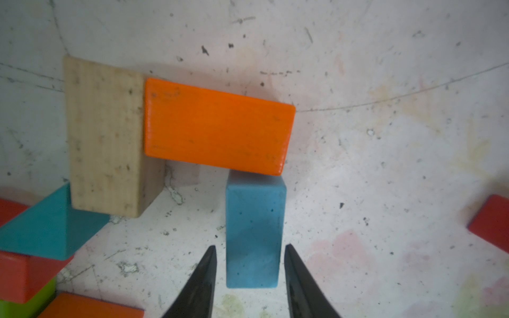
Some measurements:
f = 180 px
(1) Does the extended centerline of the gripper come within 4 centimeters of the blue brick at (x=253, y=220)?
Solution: Yes
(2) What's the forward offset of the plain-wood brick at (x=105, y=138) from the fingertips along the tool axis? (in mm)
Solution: Around 5 millimeters
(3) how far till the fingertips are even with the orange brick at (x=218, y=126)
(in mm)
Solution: Around 8 millimeters
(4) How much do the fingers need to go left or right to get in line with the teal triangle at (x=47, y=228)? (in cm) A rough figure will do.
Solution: Left by 9 centimeters
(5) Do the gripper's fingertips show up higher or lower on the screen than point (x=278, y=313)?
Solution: Higher
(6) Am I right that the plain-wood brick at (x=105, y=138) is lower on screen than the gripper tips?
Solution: No
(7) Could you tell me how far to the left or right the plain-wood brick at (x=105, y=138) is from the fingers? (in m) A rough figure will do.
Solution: Left by 0.06 meters
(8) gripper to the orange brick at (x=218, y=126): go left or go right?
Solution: Left
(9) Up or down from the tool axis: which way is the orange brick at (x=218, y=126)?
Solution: Up
